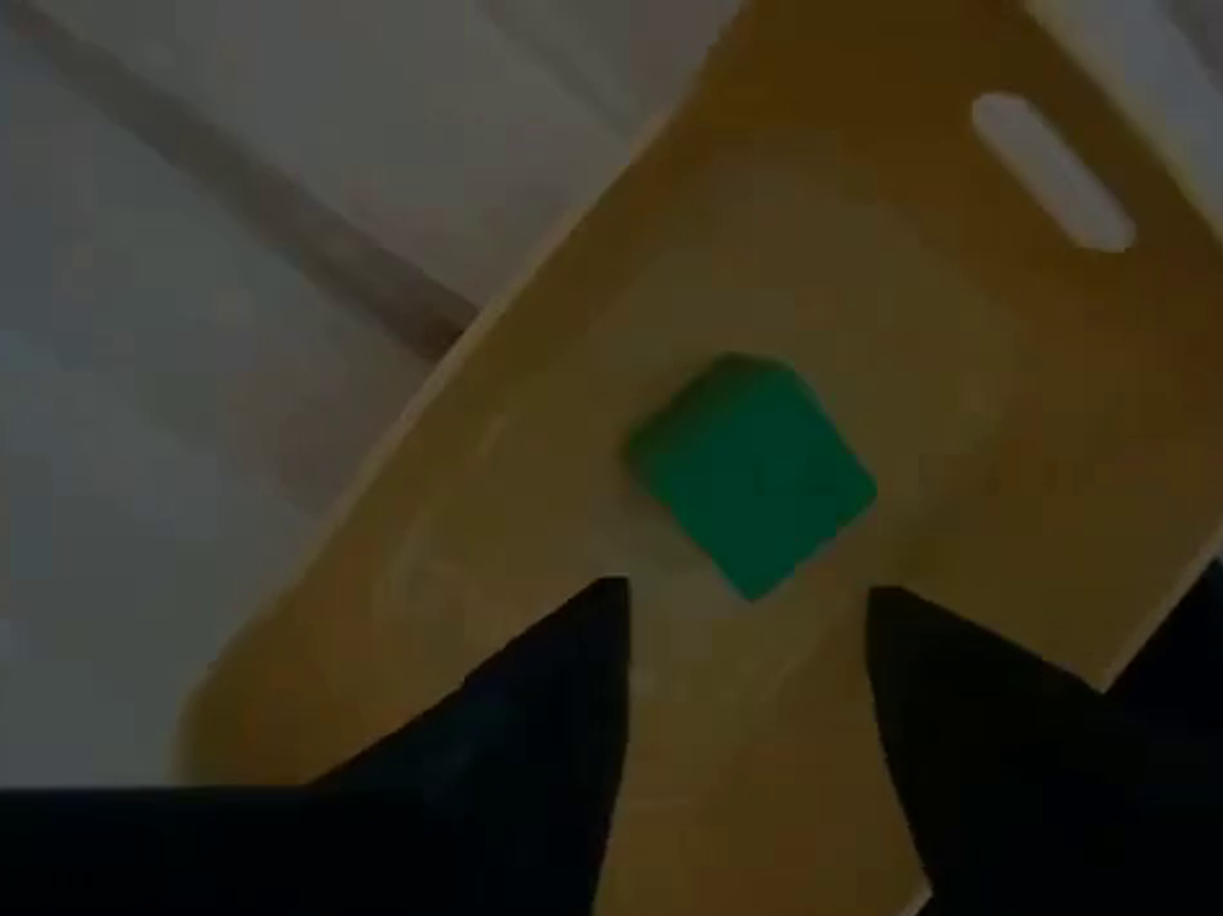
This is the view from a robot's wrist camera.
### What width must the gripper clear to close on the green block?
About 3.8 centimeters.

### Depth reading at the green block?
About 14.2 centimeters.

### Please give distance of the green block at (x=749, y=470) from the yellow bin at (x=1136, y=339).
About 7.1 centimeters.

